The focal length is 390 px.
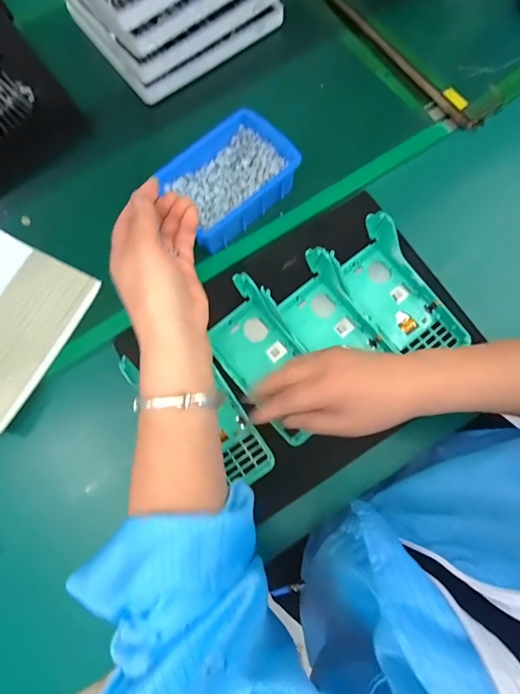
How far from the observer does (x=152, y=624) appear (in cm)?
22.7

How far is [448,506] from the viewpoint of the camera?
28.6 cm

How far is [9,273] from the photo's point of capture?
452mm

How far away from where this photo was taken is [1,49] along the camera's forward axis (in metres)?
0.529

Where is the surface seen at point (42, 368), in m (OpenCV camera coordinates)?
(-0.244, 0.024, 0.433)

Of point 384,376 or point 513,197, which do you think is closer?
point 384,376

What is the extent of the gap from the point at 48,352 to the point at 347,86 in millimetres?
510

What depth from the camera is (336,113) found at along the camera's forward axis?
1.780 feet

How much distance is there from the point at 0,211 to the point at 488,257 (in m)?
0.791

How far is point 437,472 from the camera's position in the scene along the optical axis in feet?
1.067

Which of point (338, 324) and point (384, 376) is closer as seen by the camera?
point (384, 376)

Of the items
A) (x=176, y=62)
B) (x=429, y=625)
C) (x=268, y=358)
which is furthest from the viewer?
(x=176, y=62)

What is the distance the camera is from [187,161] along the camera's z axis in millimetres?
442

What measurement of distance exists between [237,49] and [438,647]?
2.127 ft

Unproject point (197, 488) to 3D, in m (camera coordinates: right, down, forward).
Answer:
(-0.041, 0.094, 0.257)

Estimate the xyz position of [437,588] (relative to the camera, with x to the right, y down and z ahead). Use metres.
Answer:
(0.091, 0.124, 0.199)

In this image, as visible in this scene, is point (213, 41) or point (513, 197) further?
point (513, 197)

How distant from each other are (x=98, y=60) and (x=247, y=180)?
0.305 metres

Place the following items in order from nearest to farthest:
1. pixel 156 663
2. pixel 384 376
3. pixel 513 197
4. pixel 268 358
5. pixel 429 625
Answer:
pixel 429 625 → pixel 156 663 → pixel 384 376 → pixel 268 358 → pixel 513 197

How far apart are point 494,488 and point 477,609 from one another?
10.4 centimetres

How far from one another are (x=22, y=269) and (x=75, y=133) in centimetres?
19.2

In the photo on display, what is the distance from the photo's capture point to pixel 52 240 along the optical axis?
18.15 inches

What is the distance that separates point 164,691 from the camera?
0.671 feet
